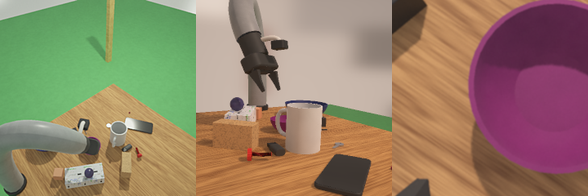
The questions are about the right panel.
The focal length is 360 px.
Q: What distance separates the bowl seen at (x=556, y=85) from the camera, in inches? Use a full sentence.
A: In camera coordinates, the bowl seen at (x=556, y=85) has a depth of 8.8 inches.
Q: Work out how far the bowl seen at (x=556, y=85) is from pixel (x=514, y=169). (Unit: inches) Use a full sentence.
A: The distance of the bowl seen at (x=556, y=85) from pixel (x=514, y=169) is about 2.3 inches.
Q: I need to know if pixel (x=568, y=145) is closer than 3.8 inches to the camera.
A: No.
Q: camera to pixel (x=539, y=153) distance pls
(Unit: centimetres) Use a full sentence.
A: Pixel (x=539, y=153) has a depth from the camera of 20.4 centimetres.
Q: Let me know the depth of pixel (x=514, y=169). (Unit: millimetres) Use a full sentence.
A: Pixel (x=514, y=169) sits 223 millimetres from the camera.
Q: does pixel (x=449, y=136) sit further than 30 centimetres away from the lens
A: No.
